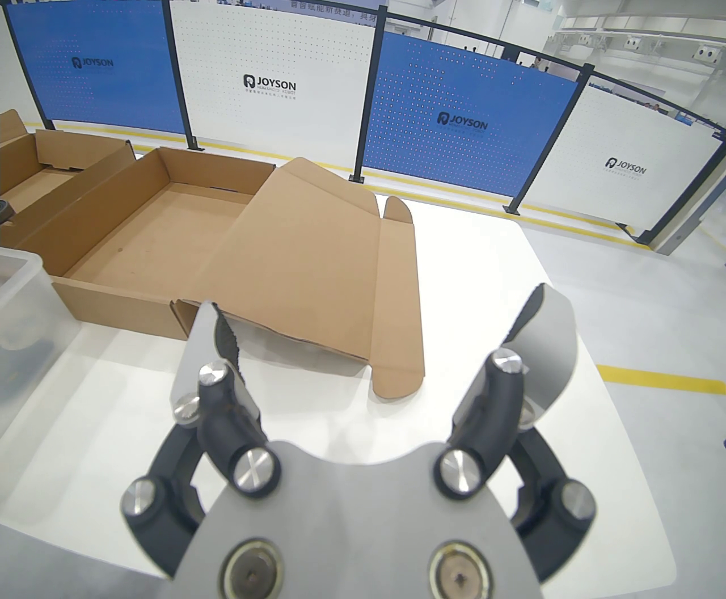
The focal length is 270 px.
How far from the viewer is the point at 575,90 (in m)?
1.817

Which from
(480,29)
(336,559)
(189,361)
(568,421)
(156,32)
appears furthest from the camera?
(480,29)

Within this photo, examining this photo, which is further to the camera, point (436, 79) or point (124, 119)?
point (124, 119)

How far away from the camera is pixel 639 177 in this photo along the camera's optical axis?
84.78 inches

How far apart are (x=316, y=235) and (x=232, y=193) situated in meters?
0.230

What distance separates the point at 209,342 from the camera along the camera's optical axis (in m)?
0.092

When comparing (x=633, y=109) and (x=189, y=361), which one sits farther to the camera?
(x=633, y=109)

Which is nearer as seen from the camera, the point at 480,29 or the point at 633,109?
the point at 633,109

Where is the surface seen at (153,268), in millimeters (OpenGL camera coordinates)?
(-278, 26, -354)

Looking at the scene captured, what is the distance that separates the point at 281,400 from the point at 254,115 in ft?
8.571

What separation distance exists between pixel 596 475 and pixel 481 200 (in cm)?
267.2

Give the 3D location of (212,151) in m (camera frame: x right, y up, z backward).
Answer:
(-1.369, 1.258, -2.436)

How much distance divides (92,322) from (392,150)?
2.427 meters

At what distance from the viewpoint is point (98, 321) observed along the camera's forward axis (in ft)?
0.936

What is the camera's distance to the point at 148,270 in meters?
0.350

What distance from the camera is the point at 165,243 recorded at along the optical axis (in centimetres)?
38.9

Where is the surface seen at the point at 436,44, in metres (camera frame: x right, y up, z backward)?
(0.508, 1.655, -1.757)

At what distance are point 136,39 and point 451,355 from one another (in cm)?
307.4

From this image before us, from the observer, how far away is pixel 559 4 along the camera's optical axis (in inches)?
89.34

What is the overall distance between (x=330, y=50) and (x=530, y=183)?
6.334 ft

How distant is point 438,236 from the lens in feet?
1.676

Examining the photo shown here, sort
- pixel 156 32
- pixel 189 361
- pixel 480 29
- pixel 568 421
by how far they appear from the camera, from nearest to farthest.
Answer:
pixel 189 361, pixel 568 421, pixel 156 32, pixel 480 29

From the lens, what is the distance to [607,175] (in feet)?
7.192
